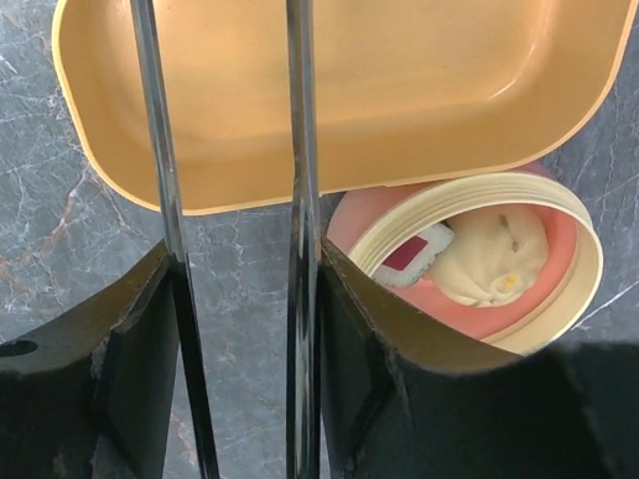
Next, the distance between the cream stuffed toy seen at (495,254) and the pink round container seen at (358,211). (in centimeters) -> ~6.9cm
